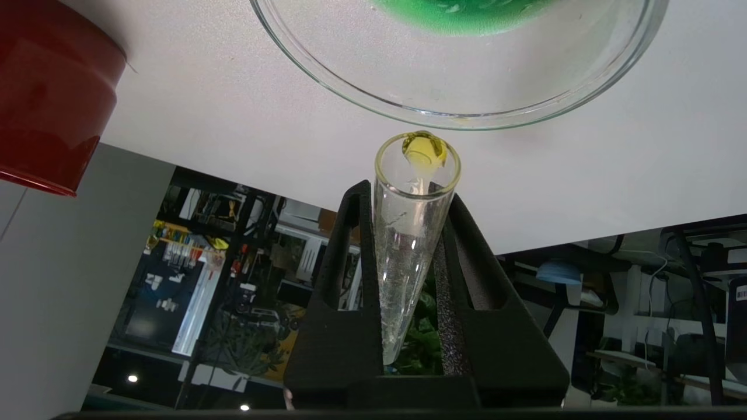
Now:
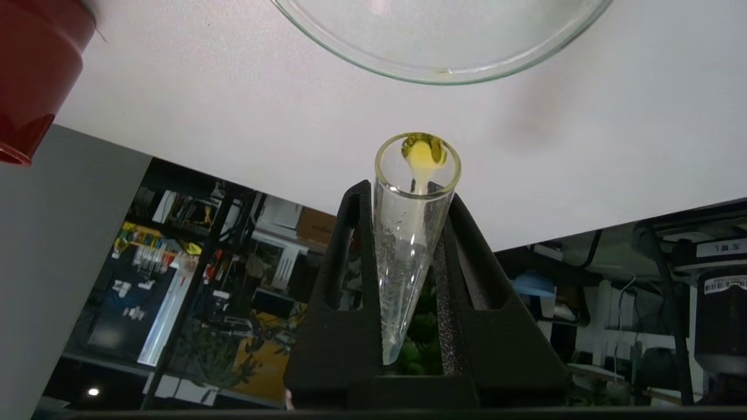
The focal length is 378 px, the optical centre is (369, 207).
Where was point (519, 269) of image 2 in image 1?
[543, 258]
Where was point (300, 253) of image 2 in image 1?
[322, 244]
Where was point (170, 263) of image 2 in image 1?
[198, 258]
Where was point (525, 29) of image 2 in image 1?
[541, 82]
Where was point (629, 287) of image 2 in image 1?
[660, 272]
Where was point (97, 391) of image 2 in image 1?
[135, 377]
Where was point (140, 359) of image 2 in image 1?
[174, 349]
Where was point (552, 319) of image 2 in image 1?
[578, 307]
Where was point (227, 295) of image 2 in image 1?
[254, 287]
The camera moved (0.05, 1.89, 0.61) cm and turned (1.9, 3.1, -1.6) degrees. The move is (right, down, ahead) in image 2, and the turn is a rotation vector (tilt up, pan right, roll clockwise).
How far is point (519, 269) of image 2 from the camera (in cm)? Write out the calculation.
Match in image 1: (543, 258)
Lens distortion: small
Without the rotation = (543, 258) rotated by (-1.9, -3.1, 1.6) degrees = (518, 274)
Disparity in y = 274 - 269 = 5 px, too small to triangulate
Depth by eye ≈ 189.4 cm
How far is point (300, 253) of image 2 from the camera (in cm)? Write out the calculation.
Match in image 1: (322, 244)
Lens distortion: small
Without the rotation = (322, 244) rotated by (-1.9, -3.1, 1.6) degrees = (300, 255)
Disparity in y = 255 - 253 = 2 px, too small to triangulate
Depth by eye ≈ 277.1 cm
